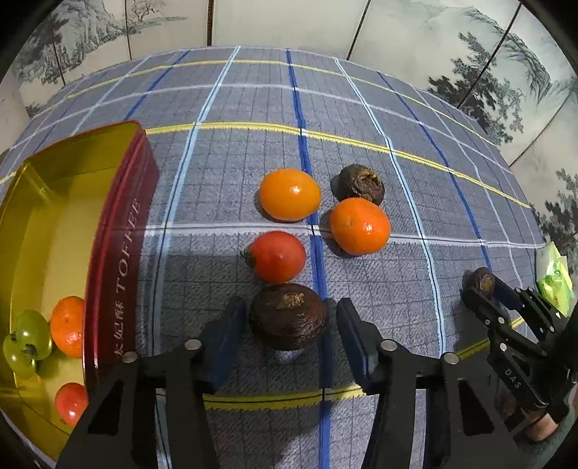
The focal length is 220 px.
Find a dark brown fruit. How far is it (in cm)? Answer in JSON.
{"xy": [288, 316], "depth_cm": 10.1}
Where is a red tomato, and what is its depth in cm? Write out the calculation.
Pixel: (277, 256)
Edge pixels: (261, 234), (294, 278)
Span in the image = sqrt((294 - 261)^2 + (278 - 234)^2) = 55 px
True span: about 3.0 cm
Depth = focal length * true span / span in the image = 220 * 3.0 / 55 = 12.0 cm
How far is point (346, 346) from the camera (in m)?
0.094
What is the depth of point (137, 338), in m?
0.103
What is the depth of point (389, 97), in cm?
29.7
